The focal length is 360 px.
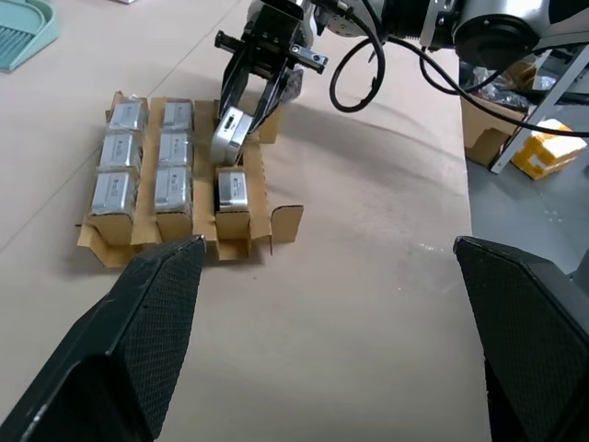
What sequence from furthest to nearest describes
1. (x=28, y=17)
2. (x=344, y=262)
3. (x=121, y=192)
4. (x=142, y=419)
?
1. (x=28, y=17)
2. (x=344, y=262)
3. (x=121, y=192)
4. (x=142, y=419)

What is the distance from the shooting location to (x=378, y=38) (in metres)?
0.351

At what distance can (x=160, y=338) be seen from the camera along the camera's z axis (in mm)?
71

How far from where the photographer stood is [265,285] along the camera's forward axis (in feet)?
0.995

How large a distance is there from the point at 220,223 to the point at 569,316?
0.241m

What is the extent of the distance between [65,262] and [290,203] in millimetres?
203

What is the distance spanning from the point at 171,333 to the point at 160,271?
1.5 centimetres

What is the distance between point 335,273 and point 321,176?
0.118 metres

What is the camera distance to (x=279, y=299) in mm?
296

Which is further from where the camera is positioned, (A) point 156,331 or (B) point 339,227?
(B) point 339,227

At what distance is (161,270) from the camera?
0.073 metres

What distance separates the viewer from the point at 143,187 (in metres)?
0.284

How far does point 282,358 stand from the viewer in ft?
0.877

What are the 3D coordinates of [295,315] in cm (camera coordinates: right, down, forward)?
(0.1, 7.4, 28.9)

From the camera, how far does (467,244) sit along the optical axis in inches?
3.80

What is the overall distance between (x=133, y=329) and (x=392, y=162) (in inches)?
15.38

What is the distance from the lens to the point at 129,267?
0.246 ft

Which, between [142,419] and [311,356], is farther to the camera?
[311,356]

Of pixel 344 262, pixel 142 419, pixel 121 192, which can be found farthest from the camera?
pixel 344 262

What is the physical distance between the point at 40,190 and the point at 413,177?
377 millimetres

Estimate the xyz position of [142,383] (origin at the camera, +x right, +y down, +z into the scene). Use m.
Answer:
(-0.027, 0.029, 0.064)

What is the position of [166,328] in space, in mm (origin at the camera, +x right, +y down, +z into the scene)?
(-26, 22, 74)

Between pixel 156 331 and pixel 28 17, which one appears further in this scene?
pixel 28 17
